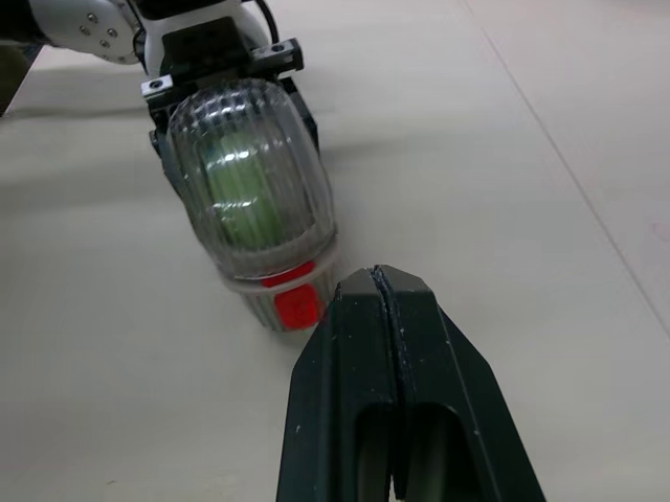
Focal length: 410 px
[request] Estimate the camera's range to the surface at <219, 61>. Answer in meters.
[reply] 0.183 m.
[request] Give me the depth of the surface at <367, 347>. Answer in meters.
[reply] 0.064 m.
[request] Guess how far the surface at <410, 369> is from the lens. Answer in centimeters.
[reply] 6.1 cm.
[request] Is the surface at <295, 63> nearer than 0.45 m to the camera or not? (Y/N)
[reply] Y.
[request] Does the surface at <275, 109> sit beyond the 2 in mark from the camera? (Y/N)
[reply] Y.
